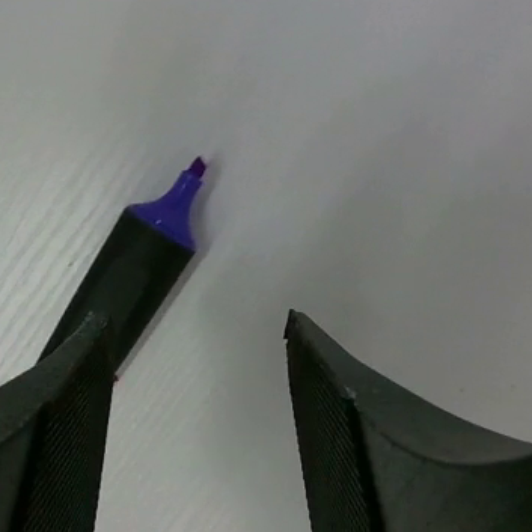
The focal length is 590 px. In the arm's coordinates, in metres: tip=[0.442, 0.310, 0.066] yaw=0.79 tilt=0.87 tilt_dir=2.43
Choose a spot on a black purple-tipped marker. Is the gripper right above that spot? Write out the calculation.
Black purple-tipped marker: at (146, 250)
Spot straight below the gripper: (214, 305)
Offset right in the picture ≈ -0.020 m
Offset up in the picture ≈ 0.019 m
Picture right, in the arm's axes = (cos(yaw), sin(yaw)) = (cos(0.79), sin(0.79)) = (0.704, 0.710)
Picture up, in the arm's axes = (-sin(yaw), cos(yaw)) = (-0.710, 0.704)
Move = offset right × picture right + offset up × picture up = -0.020 × (0.704, 0.710) + 0.019 × (-0.710, 0.704) = (-0.028, -0.001) m
Goal = tip + move = (0.442, 0.310) + (-0.028, -0.001) = (0.414, 0.309) m
Distance to move = √((-0.028)² + (-0.001)²) = 0.028 m
Lined up (within 0.02 m)? 0.028 ≥ 0.02, so no
